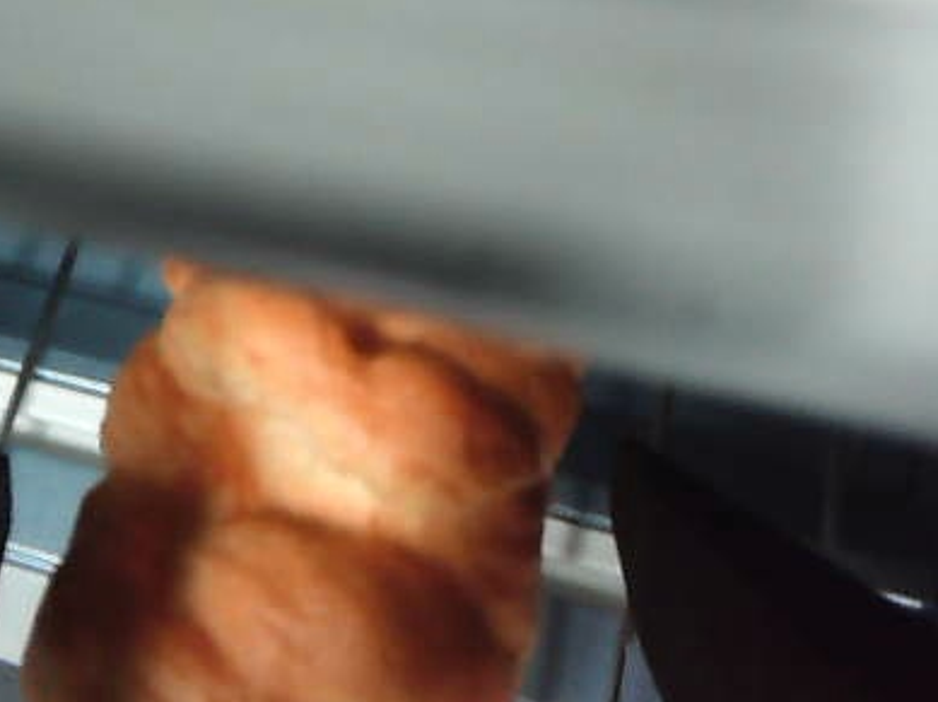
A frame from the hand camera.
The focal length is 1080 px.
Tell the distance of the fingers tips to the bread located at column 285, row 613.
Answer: 24 mm.
